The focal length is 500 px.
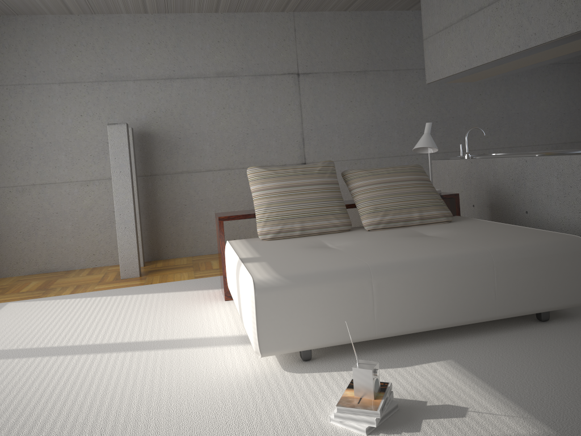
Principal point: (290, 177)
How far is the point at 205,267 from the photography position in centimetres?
573

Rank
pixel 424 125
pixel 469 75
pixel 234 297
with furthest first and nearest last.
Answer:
pixel 424 125, pixel 469 75, pixel 234 297

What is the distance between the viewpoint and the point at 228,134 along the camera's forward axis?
661 centimetres

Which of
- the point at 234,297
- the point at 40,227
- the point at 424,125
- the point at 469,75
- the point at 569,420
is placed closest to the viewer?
the point at 569,420

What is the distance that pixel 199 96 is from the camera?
21.4 feet

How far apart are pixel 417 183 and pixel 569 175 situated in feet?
3.93

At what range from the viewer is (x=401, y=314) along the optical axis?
2867 mm

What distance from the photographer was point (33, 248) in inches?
241

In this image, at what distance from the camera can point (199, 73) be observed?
652 cm

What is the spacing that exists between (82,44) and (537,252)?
18.3 feet

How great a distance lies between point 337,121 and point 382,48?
123 centimetres

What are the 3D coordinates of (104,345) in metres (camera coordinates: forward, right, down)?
(3.37, -1.25, 1.13)

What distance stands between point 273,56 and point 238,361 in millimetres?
4666

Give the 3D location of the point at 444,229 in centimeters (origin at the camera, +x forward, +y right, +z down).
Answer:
(391, 120, 40)

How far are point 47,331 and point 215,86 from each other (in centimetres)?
376

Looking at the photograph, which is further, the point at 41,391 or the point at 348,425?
the point at 41,391

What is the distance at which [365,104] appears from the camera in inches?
276

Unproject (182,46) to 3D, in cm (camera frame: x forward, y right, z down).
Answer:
(647, -139, -170)

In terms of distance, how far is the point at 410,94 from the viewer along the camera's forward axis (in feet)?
23.5

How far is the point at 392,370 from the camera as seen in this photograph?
263 cm

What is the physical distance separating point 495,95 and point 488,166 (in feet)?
9.11

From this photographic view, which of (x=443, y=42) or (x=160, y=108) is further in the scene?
(x=160, y=108)

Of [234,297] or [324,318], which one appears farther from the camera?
[234,297]
